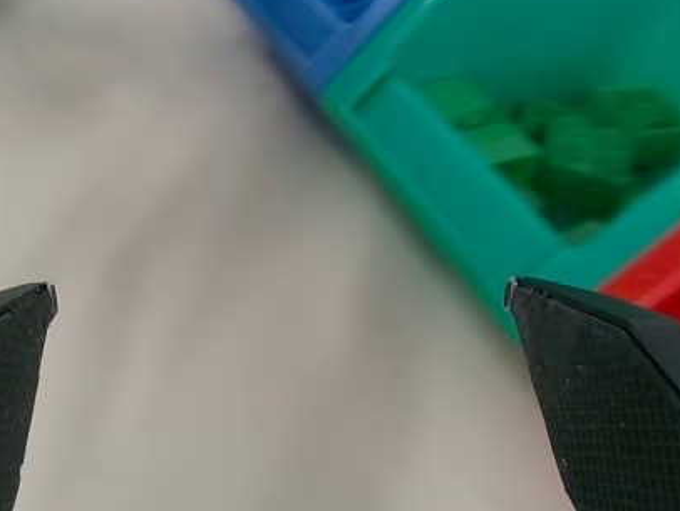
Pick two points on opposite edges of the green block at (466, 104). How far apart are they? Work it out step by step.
Real size ≈ 2.5 cm
Edge pixels: (439, 78), (486, 123)
Size in the image = √((486 − 439)² + (123 − 78)²) = 65 px
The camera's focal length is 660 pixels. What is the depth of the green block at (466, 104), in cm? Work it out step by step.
Depth = focal length × real size / size in the image = 660 × 2.5 / 65 = 25.4 cm
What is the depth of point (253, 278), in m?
0.229
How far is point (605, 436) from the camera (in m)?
0.077
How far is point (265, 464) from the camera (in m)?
0.184
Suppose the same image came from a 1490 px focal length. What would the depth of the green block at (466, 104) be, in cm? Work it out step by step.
Depth = focal length × real size / size in the image = 1490 × 2.5 / 65 = 57.3 cm
